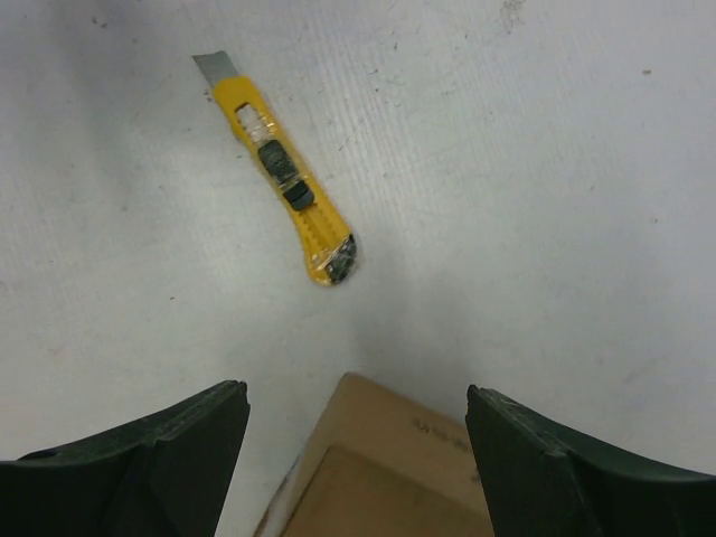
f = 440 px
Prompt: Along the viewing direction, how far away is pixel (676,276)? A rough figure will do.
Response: 24 cm

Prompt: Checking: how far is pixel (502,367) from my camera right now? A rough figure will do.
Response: 25 cm

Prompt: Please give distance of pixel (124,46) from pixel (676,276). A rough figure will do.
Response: 34 cm

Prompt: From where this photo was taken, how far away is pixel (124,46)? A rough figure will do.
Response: 25 cm

